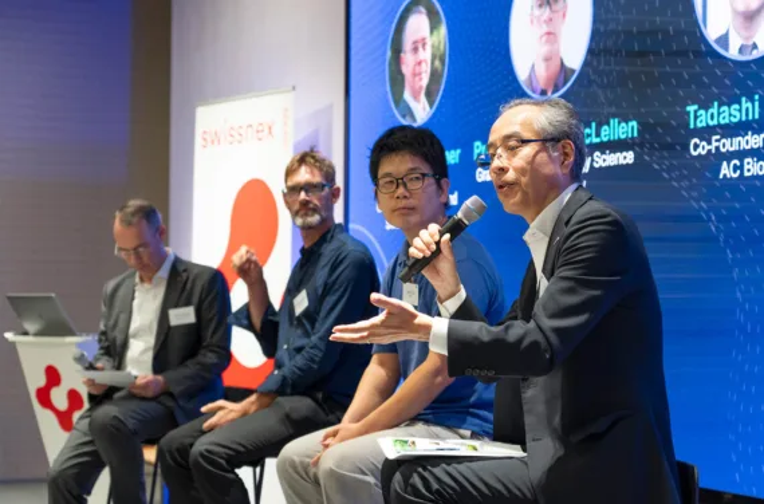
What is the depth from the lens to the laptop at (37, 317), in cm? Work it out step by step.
Edges: (6, 295), (76, 335)
Physical span across the line of sight ≈ 38.2 cm
Apparent span = sqrt((76 - 6)^2 + (335 - 295)^2) = 81 px
Focal length ≈ 1050 px
Depth = focal length * physical span / apparent span = 1050 * 38.2 / 81 = 495.2 cm
